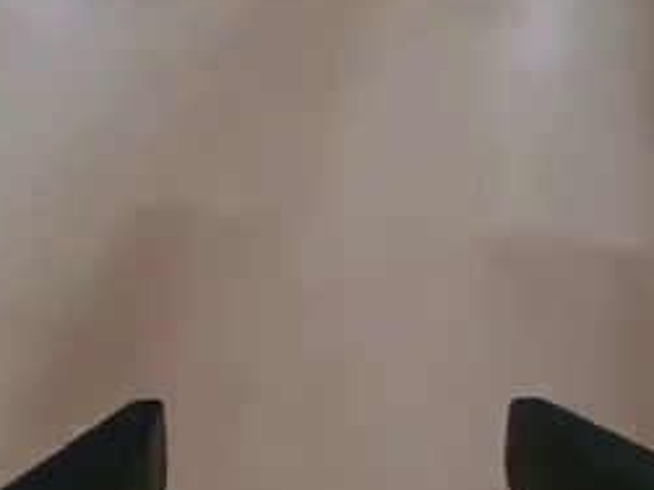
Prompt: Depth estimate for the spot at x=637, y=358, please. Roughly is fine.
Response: 208 millimeters

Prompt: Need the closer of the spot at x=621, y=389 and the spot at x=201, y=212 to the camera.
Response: the spot at x=621, y=389

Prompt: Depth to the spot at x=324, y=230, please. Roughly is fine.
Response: 232 millimeters

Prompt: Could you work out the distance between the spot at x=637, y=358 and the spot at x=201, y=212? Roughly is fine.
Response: 119 millimeters

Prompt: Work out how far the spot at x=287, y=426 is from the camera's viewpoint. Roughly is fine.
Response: 187 millimeters

